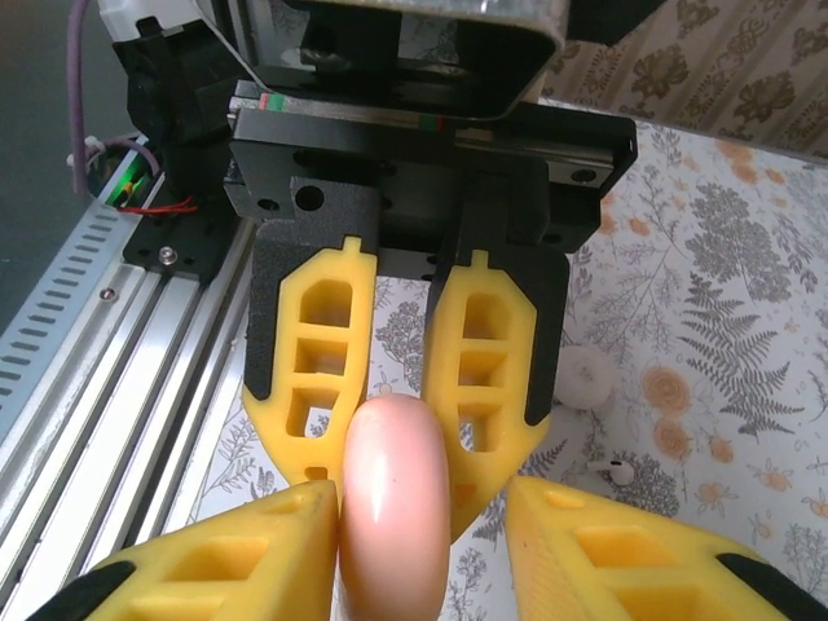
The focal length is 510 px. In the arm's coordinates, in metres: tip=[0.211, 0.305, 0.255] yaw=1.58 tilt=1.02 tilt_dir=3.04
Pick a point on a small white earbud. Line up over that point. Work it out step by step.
Small white earbud: at (621, 472)
Spot straight below the gripper: (424, 502)
Gap right in the image ≈ 0.184 m
Gap up in the image ≈ 0.072 m
Image right, in the arm's axes = (cos(yaw), sin(yaw)) = (cos(1.58), sin(1.58)) = (-0.009, 1.000)
Image up, in the arm's axes = (-sin(yaw), cos(yaw)) = (-1.000, -0.009)
Move = gap right × image right + gap up × image up = 0.184 × (-0.009, 1.000) + 0.072 × (-1.000, -0.009) = (-0.074, 0.183) m
Target = tip + move = (0.211, 0.305) + (-0.074, 0.183) = (0.137, 0.488) m
Distance to move = √((-0.074)² + 0.183²) = 0.197 m
Lined up before the move (within 0.02 m)? 0.197 ≥ 0.02, so no
